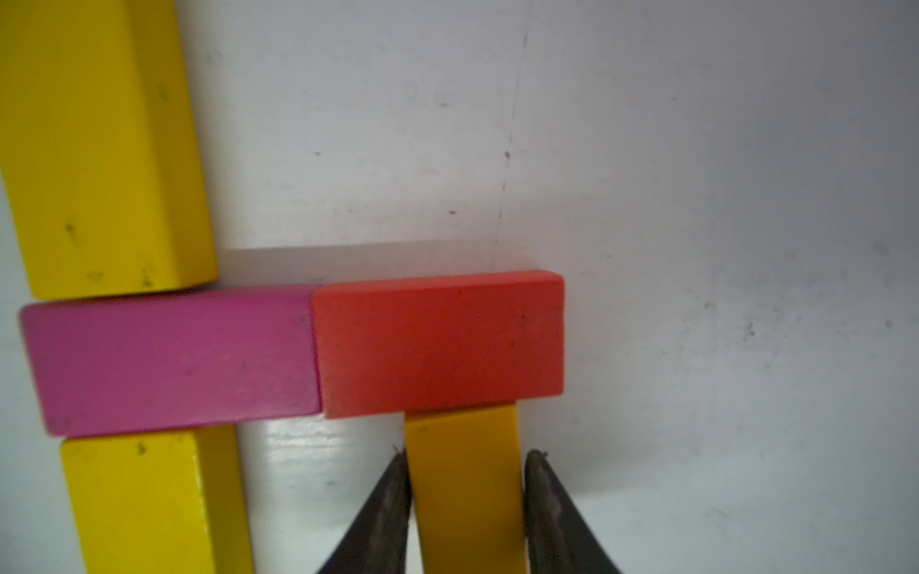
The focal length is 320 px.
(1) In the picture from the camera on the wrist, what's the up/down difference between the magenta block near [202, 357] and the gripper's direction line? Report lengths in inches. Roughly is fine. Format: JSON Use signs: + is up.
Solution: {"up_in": 2}
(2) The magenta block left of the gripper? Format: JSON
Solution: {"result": true}
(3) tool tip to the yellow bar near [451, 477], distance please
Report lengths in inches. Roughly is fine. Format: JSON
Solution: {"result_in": 1}
